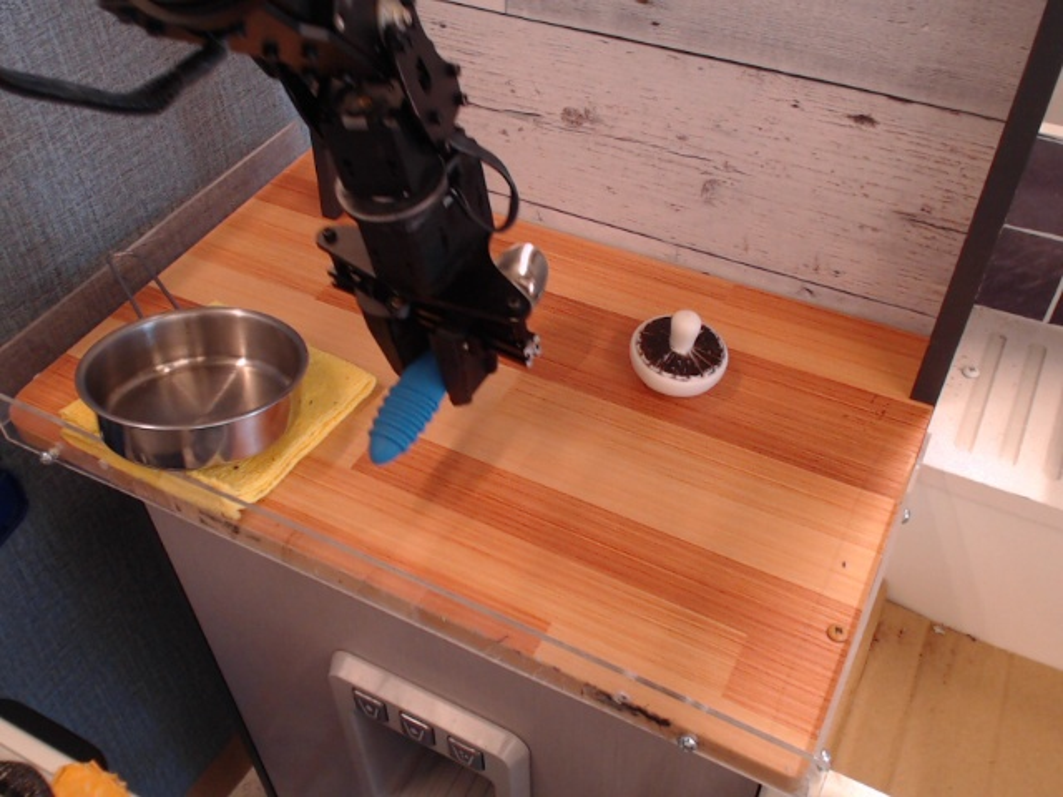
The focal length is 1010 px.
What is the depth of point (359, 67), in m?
0.296
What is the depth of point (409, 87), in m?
0.312
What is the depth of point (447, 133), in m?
0.350
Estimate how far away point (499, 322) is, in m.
0.397
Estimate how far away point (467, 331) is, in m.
0.393
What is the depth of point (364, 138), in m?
0.333
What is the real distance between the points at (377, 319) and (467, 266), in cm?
4.9
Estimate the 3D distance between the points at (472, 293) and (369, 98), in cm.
8.3
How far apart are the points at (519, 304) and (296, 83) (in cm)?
11.0
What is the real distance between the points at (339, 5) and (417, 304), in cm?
15.1
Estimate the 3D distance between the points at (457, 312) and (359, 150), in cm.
8.0
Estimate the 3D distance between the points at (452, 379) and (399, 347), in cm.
2.9
